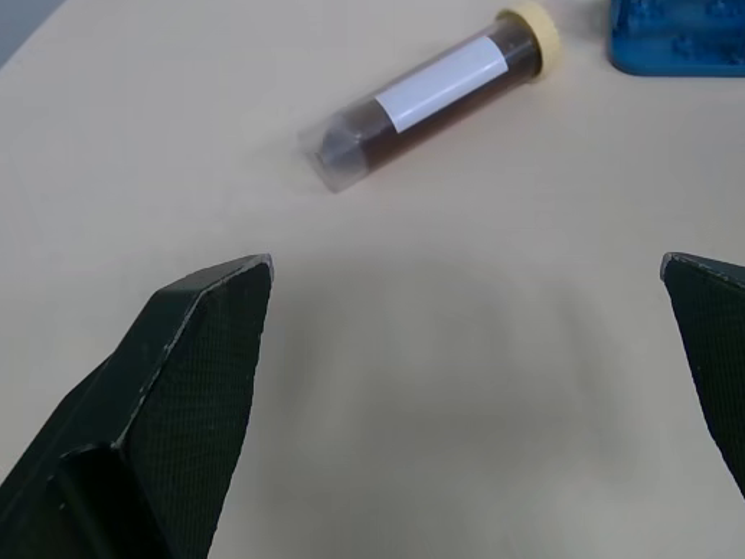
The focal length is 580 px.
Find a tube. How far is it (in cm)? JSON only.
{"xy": [516, 49], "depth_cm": 24.0}
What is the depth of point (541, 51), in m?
0.243
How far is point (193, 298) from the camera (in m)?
0.074
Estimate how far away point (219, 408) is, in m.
0.077
